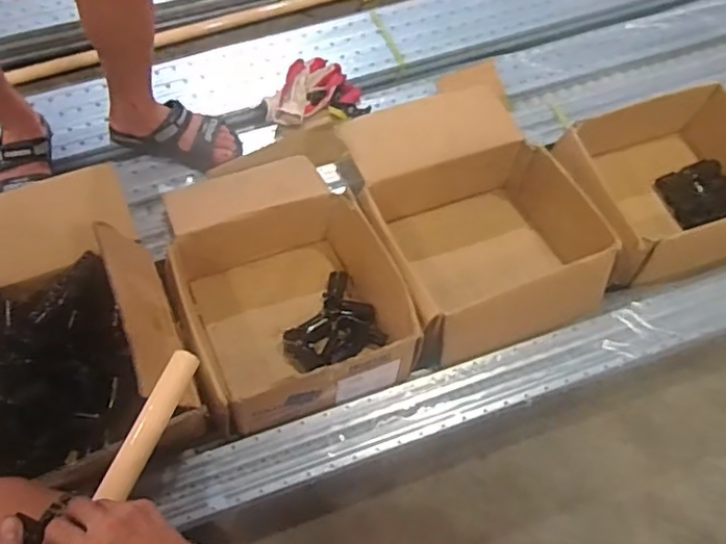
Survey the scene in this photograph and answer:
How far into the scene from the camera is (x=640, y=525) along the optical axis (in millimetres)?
1113

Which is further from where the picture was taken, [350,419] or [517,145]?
[517,145]

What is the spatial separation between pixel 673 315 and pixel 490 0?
2.643 feet

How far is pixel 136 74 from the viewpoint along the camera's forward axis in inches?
42.31

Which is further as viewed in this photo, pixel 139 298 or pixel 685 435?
pixel 685 435

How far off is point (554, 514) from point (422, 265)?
0.477m

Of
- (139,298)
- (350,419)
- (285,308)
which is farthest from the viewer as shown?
(285,308)

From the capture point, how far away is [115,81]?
1076 mm

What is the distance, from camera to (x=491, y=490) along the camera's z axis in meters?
1.105

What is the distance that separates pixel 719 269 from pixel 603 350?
0.307 m

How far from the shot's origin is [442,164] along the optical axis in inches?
45.06

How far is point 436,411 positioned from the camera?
98.0 cm

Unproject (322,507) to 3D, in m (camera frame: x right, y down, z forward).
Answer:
(-0.069, 0.379, 1.024)

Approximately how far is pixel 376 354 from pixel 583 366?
35.1 centimetres

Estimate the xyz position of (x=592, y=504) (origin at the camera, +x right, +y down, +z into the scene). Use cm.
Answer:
(38.2, 39.9, 113.1)

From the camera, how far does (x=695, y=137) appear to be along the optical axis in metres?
1.366

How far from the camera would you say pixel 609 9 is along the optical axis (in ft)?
5.132

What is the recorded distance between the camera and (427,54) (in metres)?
1.408

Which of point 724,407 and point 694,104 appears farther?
point 694,104

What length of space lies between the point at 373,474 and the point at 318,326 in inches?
10.14

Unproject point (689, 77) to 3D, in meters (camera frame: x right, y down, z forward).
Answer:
(0.649, -0.389, 1.428)

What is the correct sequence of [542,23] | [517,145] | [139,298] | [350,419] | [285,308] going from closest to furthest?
[139,298], [350,419], [285,308], [517,145], [542,23]

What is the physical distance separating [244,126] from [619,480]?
93.0 cm
